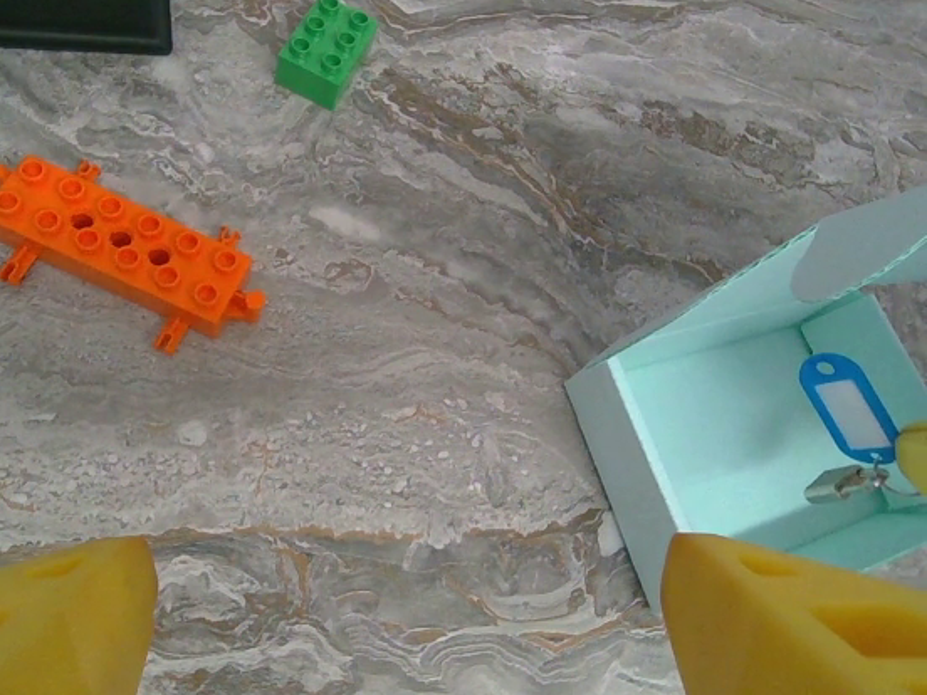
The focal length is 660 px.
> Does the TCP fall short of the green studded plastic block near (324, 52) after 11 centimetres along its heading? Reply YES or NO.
YES
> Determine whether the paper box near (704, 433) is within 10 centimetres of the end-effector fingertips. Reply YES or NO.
NO
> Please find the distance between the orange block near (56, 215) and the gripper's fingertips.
The distance from the fingertips to the orange block near (56, 215) is 8 inches.
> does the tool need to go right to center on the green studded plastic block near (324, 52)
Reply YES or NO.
NO
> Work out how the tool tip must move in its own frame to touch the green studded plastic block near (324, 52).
In the gripper's own frame, the offset from the fingertips to the green studded plastic block near (324, 52) is 2 inches to the left, 2 inches up and 10 inches forward.
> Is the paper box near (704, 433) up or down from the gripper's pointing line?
In the gripper's own frame, pointing straight at the paper box near (704, 433) requires the gripper to move down.
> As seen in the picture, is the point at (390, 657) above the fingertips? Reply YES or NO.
NO.
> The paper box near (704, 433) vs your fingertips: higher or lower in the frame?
The paper box near (704, 433) is higher in the frame.
